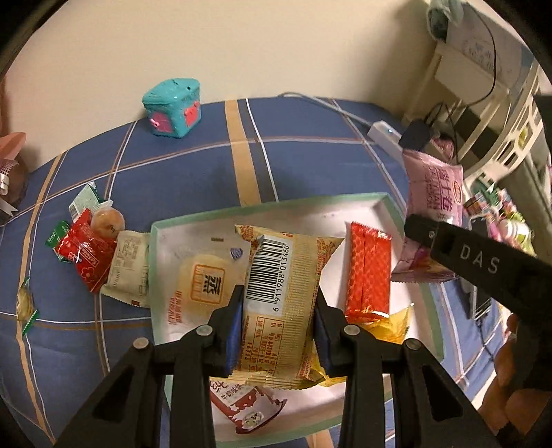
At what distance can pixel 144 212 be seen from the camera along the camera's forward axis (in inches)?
9.10

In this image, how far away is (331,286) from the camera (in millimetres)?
216

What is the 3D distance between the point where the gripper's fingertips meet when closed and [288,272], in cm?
3.4

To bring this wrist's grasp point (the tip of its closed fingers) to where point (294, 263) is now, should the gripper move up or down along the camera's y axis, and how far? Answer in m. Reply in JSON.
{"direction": "up", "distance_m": 0.021}

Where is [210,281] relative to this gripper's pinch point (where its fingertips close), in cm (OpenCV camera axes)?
(-5.0, 0.1, 2.9)

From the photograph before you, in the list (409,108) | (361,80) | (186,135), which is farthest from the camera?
(409,108)

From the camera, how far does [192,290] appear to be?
6.15 inches

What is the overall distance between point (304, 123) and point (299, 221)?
0.212 meters

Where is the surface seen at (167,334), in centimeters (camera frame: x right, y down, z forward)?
(-9.2, 8.4, 15.1)

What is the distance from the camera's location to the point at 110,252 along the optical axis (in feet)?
0.615

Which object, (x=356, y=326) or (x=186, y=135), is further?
(x=186, y=135)

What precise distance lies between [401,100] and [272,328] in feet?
2.141

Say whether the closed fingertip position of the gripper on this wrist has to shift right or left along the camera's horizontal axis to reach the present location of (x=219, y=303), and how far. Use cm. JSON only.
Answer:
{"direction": "left", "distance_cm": 4.2}

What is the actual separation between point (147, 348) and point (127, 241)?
18.4cm

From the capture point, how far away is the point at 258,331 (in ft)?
0.306

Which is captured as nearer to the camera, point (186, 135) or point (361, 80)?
point (186, 135)

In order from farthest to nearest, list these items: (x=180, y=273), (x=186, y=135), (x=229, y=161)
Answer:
(x=186, y=135) → (x=229, y=161) → (x=180, y=273)

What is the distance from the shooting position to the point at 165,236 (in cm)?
19.3

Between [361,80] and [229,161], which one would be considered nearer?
[229,161]

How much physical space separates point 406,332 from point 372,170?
25.3 cm

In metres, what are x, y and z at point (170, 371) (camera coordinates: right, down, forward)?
(-0.039, 0.050, 0.060)

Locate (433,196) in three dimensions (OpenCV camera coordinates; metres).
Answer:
(0.111, -0.028, 0.116)

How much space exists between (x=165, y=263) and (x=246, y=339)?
5.06 inches

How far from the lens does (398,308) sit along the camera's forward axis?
0.210 metres

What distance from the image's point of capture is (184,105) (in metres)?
0.255

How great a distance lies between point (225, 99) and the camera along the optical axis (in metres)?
0.361

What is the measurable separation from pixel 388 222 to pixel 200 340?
26.8cm
